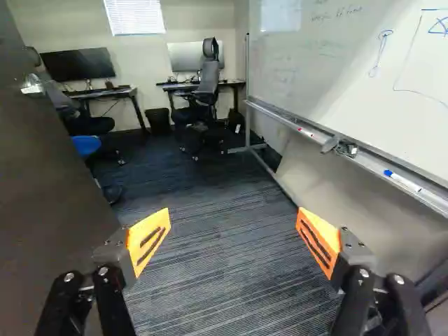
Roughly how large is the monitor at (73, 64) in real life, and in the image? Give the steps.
Real span ≈ 79.8 cm
Opposite edges: (46, 67), (110, 62)
Span in the image = sqrt((110 - 46)^2 + (67 - 62)^2) = 64 px
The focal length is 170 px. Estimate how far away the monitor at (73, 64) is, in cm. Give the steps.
Distance from the camera = focal length * real span / span in the image = 170 * 79.8 / 64 = 212.0 cm
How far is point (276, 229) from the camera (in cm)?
120.2
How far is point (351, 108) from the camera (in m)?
0.706
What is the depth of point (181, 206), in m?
1.431
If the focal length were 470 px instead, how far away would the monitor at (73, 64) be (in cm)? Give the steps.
Distance from the camera = focal length * real span / span in the image = 470 * 79.8 / 64 = 586.0 cm
